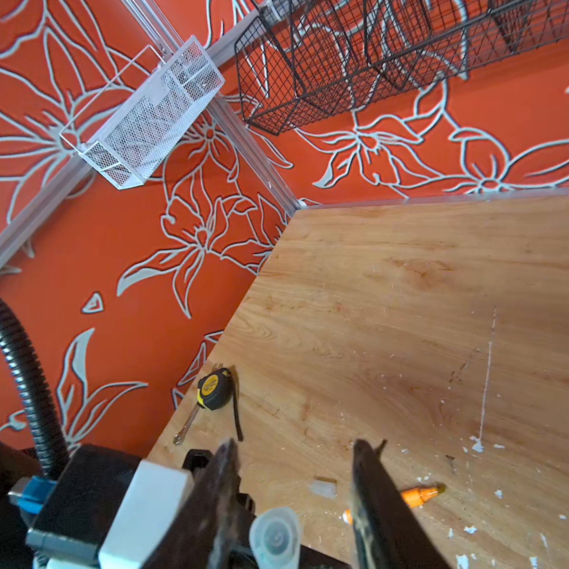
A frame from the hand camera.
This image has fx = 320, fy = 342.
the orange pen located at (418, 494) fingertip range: 34.7 centimeters
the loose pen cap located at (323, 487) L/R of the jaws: right
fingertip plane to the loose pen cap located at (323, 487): 20.3 centimeters
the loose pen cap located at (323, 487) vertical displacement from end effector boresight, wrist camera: 34.7 centimeters down
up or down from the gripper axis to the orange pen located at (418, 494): down
